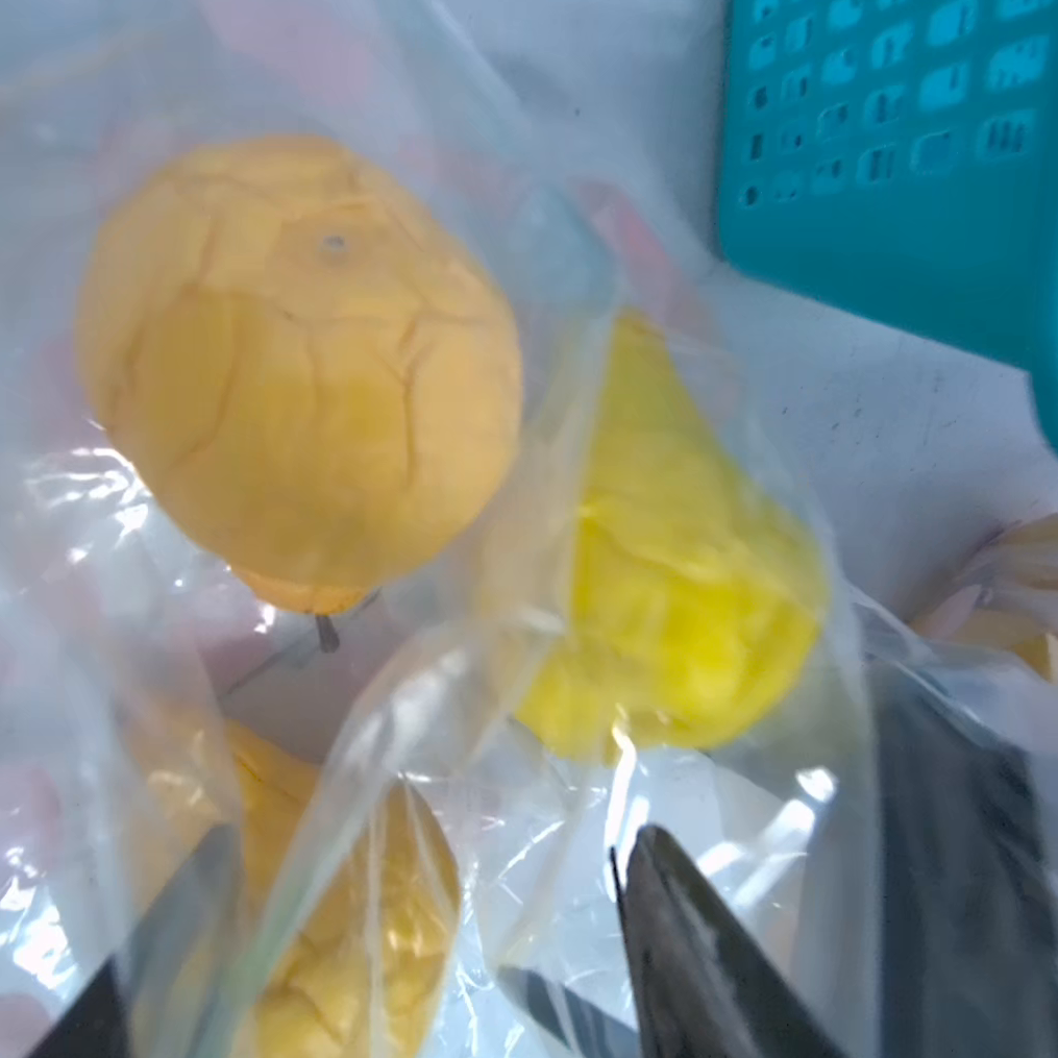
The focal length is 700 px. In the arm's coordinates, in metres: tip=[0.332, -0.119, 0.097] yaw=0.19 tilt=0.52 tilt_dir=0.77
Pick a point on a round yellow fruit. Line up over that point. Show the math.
Round yellow fruit: at (294, 327)
Spot straight below the gripper: (299, 624)
Offset right in the image ≈ -0.012 m
Offset up in the image ≈ 0.068 m
Image right, in the arm's axes = (cos(yaw), sin(yaw)) = (cos(0.19), sin(0.19)) = (0.982, 0.189)
Image up, in the arm's axes = (-sin(yaw), cos(yaw)) = (-0.189, 0.982)
Move = offset right × image right + offset up × image up = -0.012 × (0.982, 0.189) + 0.068 × (-0.189, 0.982) = (-0.025, 0.065) m
New position = tip + move = (0.332, -0.119) + (-0.025, 0.065) = (0.307, -0.054) m
Distance to move = √((-0.025)² + 0.065²) = 0.070 m
Already lined up (within 0.02 m)? 0.070 ≥ 0.02, so no
